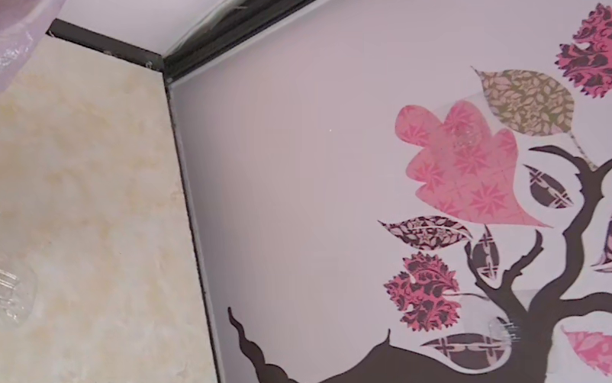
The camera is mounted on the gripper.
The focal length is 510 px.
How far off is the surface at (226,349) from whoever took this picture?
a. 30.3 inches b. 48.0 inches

a

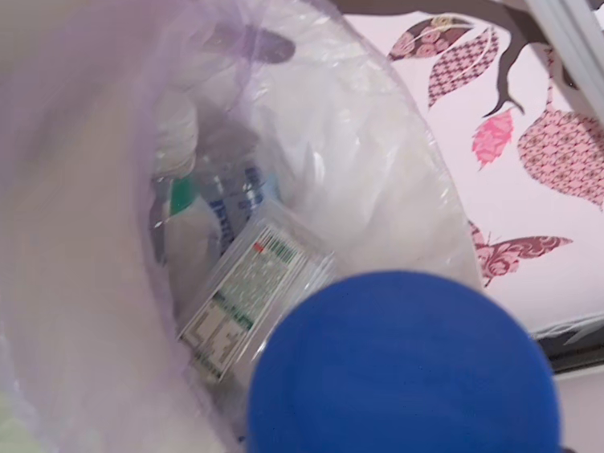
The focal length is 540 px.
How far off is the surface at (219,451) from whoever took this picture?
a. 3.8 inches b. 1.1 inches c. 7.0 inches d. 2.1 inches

c

